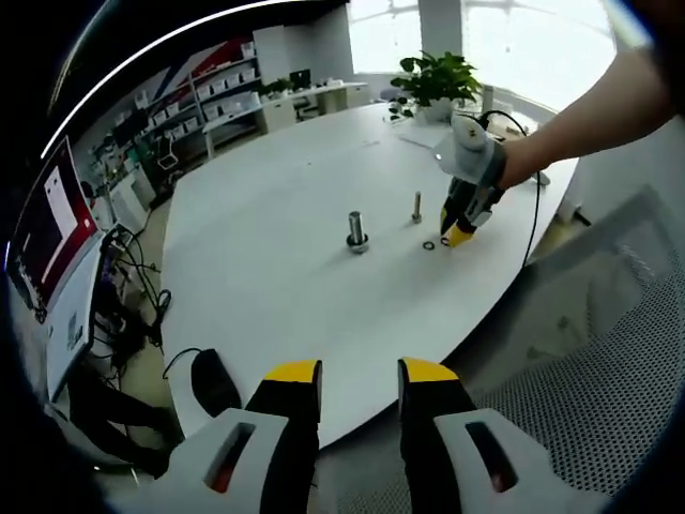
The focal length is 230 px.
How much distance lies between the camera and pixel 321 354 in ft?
0.855

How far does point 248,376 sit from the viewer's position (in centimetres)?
24.4

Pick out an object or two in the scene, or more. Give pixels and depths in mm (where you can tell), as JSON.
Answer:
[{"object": "thick bolt", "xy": [356, 229], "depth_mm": 335}, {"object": "monitor", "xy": [43, 225]}, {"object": "potted plant", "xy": [439, 80], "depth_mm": 669}, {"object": "black mouse", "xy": [219, 380], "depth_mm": 226}, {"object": "thin stud", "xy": [416, 206], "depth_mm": 377}, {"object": "mesh chair", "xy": [599, 353]}]

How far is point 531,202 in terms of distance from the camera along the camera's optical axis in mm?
419

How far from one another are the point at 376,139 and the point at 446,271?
0.582 m

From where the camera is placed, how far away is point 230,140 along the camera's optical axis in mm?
3895

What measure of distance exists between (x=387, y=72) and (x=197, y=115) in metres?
3.916

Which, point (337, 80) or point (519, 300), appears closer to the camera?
point (519, 300)

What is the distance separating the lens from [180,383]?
0.228 m

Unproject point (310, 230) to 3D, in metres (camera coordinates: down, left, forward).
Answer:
(-0.055, 0.084, 0.412)

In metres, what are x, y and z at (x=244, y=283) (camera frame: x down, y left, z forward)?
(0.038, 0.188, 0.346)

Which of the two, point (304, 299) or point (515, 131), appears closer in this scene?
point (304, 299)

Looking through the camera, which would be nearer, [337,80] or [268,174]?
[268,174]

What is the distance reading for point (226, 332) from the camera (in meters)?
0.287

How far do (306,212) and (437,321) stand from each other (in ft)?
1.070

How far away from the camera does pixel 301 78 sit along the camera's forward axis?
2703 mm

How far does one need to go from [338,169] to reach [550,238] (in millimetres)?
548

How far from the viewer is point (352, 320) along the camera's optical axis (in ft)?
0.945
